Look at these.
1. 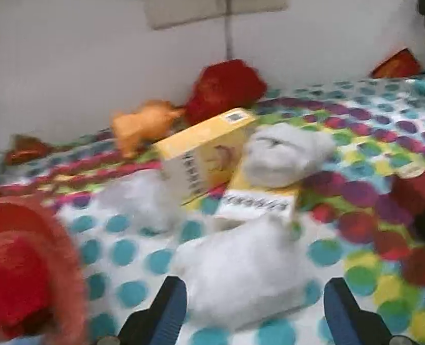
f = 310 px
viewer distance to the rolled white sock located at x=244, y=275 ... 6 inches
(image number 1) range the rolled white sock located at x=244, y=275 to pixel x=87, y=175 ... 10 inches
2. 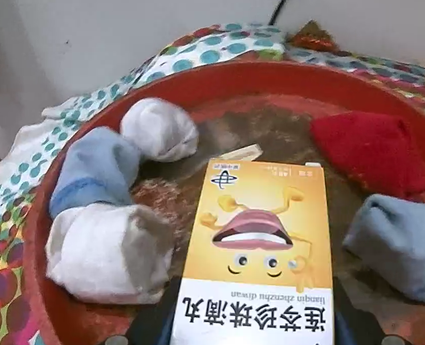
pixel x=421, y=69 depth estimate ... 14 inches
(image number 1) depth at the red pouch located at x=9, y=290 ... 7 inches
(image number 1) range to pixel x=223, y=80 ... 13 inches
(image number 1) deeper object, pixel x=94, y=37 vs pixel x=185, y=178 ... Pixel x=94, y=37
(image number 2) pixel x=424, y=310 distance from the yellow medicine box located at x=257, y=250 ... 5 inches
